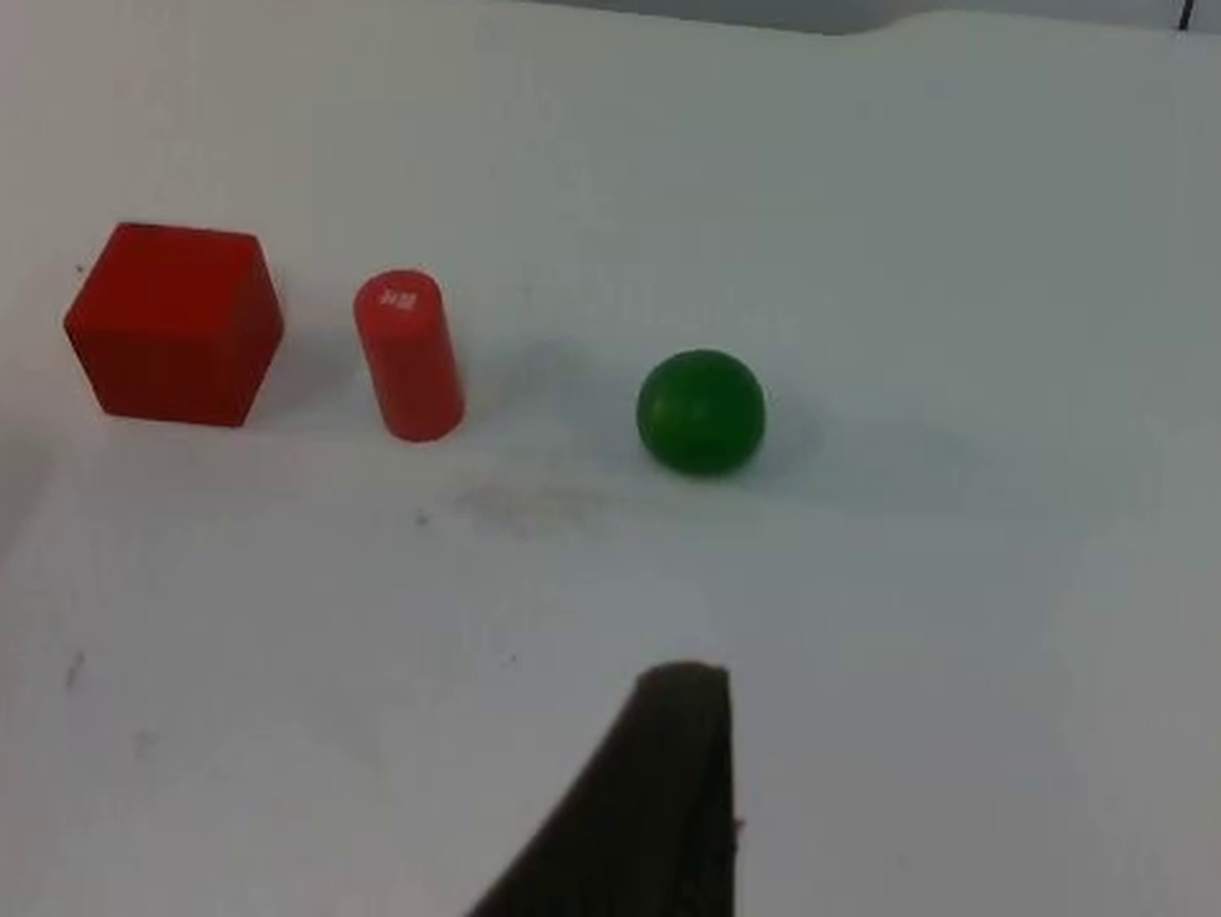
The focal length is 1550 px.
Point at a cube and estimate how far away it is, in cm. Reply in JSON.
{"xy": [174, 323], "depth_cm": 52.1}
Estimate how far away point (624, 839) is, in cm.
8.7
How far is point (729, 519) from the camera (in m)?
0.535
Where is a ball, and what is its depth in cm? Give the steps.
Position in the image: (698, 415)
Endpoints: (637, 413), (765, 413)
Size in the image = 765 - 637 = 128 px
Real size ~ 4.4 cm
Distance = focal length * real size / size in the image = 1550 * 4.4 / 128 = 53.3 cm
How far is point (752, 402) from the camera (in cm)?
53.1
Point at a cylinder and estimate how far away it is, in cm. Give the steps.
Position in the image: (412, 356)
Endpoints: (368, 366), (452, 345)
Size in the image = sqrt((452 - 368)**2 + (366 - 345)**2) = 87 px
Real size ~ 2.8 cm
Distance = focal length * real size / size in the image = 1550 * 2.8 / 87 = 49.9 cm
